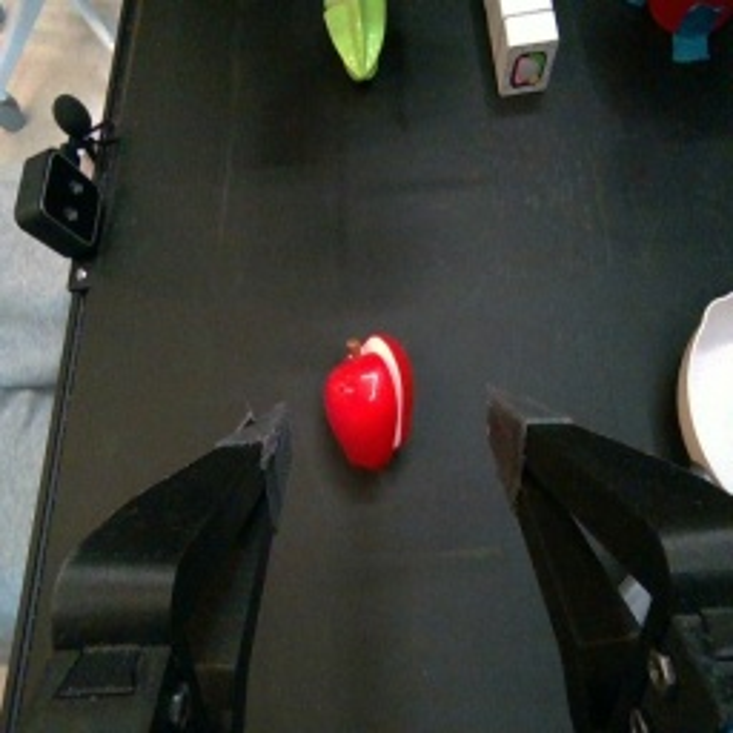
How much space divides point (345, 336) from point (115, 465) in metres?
0.169

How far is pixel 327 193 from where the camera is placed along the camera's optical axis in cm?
35.1

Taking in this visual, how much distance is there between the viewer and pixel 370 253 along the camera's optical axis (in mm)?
333

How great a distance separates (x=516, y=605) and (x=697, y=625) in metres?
0.208

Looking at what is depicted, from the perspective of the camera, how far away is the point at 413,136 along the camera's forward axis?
0.359m

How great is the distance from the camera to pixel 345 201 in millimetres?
347

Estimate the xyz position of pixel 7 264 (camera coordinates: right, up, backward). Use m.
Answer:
(-0.403, 0.083, -0.496)

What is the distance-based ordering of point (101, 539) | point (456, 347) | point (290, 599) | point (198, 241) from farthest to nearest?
point (198, 241) → point (456, 347) → point (290, 599) → point (101, 539)

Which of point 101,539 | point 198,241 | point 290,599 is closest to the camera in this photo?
point 101,539

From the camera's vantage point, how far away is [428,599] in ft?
0.871

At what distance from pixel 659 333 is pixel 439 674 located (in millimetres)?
218

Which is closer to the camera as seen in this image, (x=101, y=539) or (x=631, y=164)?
(x=101, y=539)

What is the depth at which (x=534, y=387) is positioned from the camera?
29.5 cm

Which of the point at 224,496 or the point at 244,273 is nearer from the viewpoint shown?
the point at 224,496

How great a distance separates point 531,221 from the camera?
0.329 meters

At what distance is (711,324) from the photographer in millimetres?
271

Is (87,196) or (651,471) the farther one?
(87,196)

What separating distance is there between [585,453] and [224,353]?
0.267m

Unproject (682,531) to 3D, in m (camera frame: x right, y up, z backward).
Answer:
(0.051, -0.020, -0.073)

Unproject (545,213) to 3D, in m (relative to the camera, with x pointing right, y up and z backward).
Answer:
(0.130, 0.083, -0.330)

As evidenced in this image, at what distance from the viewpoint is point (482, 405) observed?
29.5cm

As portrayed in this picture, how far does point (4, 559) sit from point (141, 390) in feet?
0.699

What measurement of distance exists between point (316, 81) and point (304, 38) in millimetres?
41
